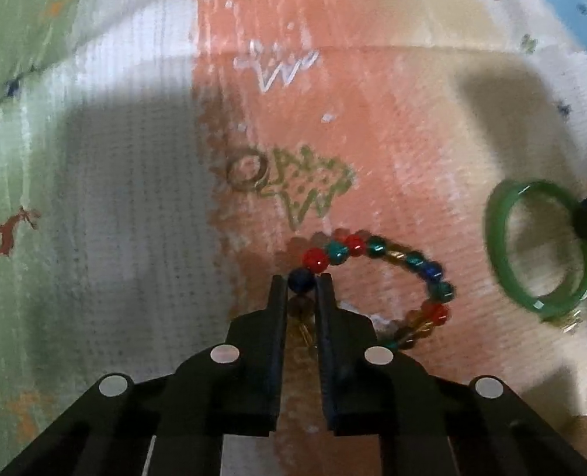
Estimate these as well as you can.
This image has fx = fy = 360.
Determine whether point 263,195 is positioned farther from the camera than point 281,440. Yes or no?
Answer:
Yes
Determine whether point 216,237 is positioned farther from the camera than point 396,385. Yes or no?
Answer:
Yes
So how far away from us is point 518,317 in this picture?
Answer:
5.7 inches
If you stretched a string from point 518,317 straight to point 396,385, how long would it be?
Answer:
4.6 inches
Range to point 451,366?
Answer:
5.4 inches
